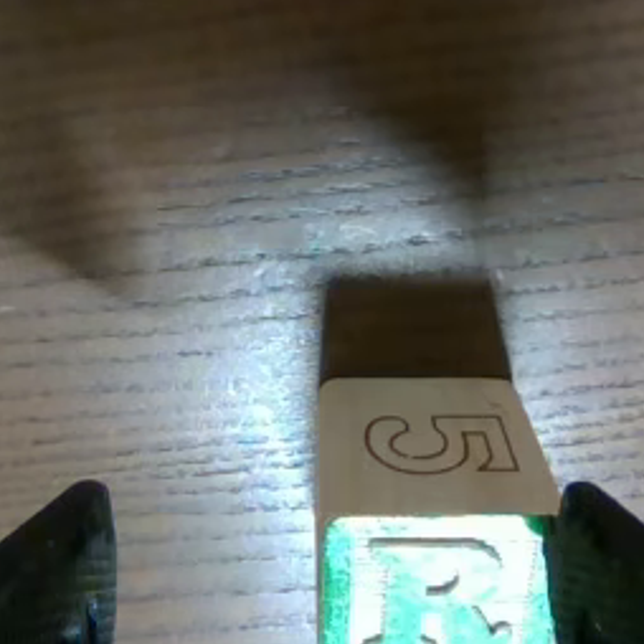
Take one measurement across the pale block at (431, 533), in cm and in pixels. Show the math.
Physical size ≈ 2.7 cm
Edge pixels: (318, 533), (541, 533)
Size in the image = 541 − 318 = 223 px
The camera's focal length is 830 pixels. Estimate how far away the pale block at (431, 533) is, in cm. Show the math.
Distance from the camera = focal length × physical size ÷ size in the image = 830 × 2.7 ÷ 223 = 10.0 cm
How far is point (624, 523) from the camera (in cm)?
8.1
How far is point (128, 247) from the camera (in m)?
0.116
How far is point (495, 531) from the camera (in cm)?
9.9
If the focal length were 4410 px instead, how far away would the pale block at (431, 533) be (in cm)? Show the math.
Distance from the camera = focal length × physical size ÷ size in the image = 4410 × 2.7 ÷ 223 = 53.4 cm
